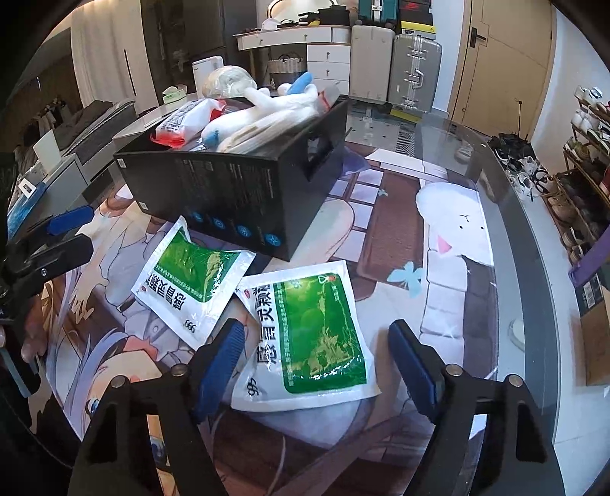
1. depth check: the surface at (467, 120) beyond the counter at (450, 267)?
Yes.
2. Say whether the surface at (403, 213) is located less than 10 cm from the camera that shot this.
No.
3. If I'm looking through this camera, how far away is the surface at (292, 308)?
12.4 cm.
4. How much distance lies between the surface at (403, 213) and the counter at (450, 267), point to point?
6.1 cm.
